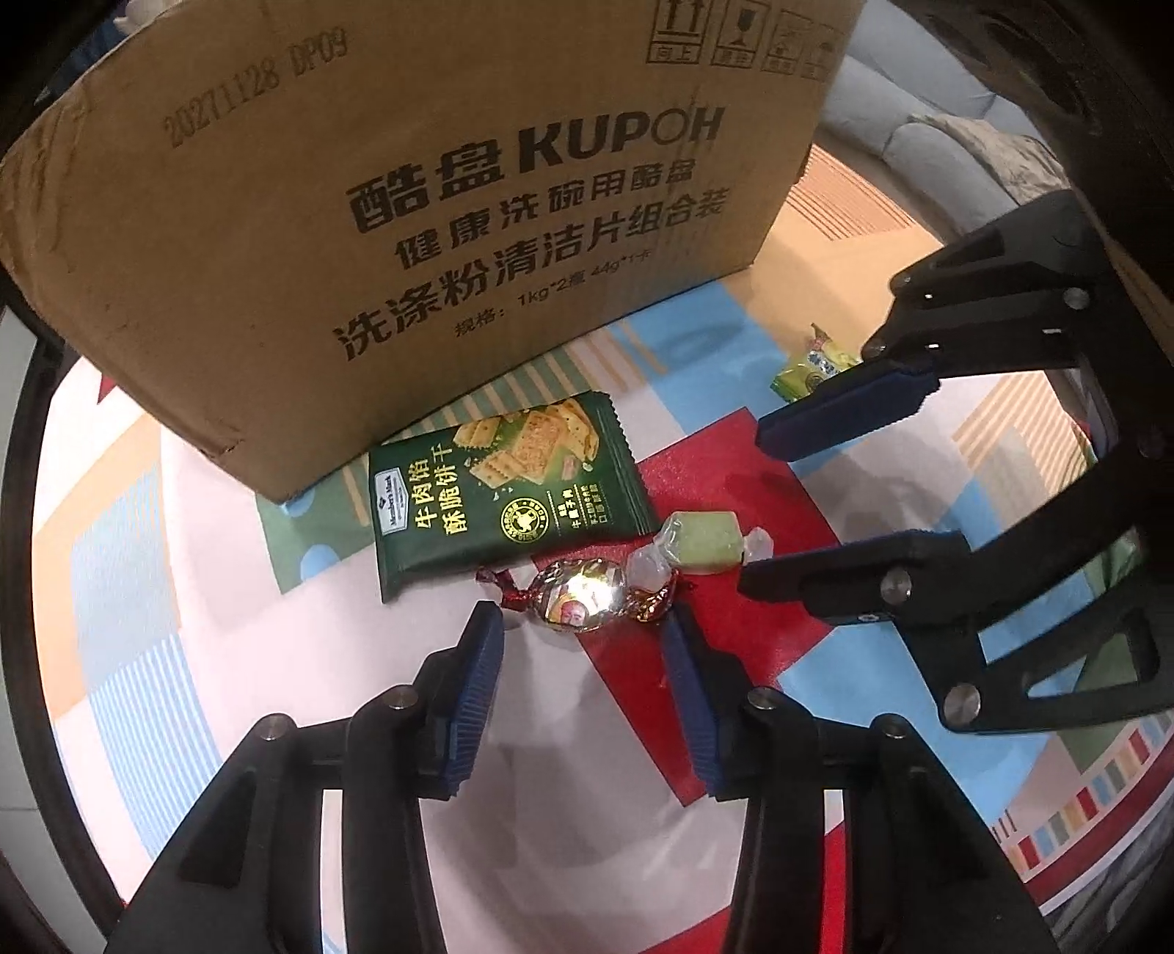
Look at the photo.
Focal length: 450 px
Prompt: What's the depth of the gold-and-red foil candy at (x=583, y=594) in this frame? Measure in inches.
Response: 4.8 in

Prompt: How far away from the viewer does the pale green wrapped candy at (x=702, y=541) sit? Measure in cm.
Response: 13.3 cm

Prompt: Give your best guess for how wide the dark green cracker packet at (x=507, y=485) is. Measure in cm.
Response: 4.6 cm

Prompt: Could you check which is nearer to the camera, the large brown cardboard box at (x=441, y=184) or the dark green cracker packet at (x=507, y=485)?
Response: The large brown cardboard box

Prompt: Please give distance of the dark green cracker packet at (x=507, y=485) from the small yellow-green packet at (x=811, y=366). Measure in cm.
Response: 12.5 cm

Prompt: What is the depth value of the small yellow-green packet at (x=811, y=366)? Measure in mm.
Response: 157 mm

